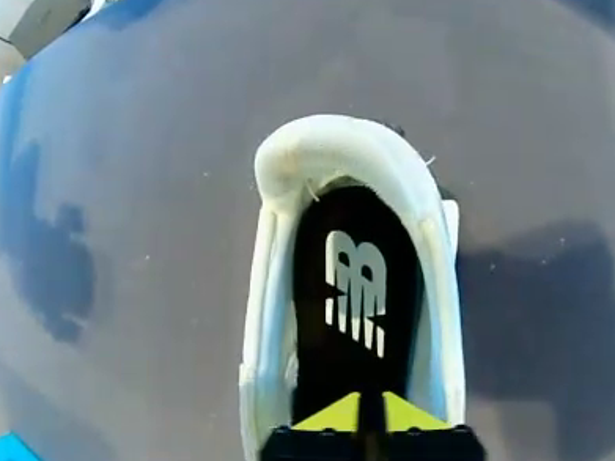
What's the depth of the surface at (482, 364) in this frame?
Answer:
16.5 centimetres from the camera.
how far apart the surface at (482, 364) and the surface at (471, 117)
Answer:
About 15.3 centimetres.
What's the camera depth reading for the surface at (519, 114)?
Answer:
It's 17.2 centimetres away.
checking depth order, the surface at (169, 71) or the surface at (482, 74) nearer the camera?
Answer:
The closer one is the surface at (482, 74).
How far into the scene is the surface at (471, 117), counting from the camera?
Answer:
The surface at (471, 117) sits about 18.1 centimetres away.
